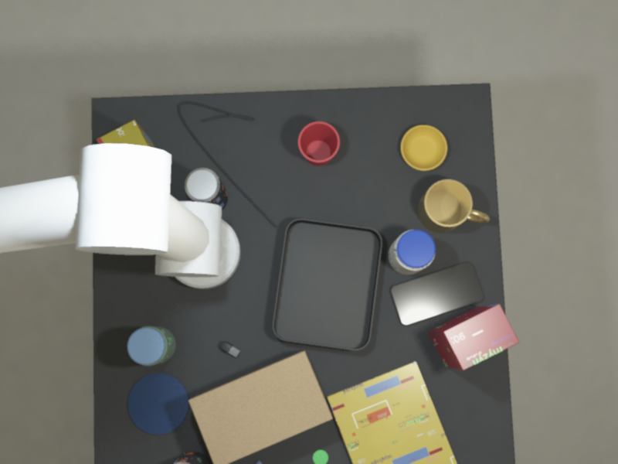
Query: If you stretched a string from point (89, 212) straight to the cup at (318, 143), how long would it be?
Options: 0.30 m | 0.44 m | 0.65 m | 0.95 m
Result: 0.65 m
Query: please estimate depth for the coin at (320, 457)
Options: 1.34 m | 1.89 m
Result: 1.34 m
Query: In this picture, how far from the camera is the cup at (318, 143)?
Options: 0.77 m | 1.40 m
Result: 1.40 m
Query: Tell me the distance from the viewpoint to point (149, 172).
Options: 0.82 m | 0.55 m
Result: 0.82 m
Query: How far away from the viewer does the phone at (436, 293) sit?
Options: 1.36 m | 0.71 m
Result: 1.36 m
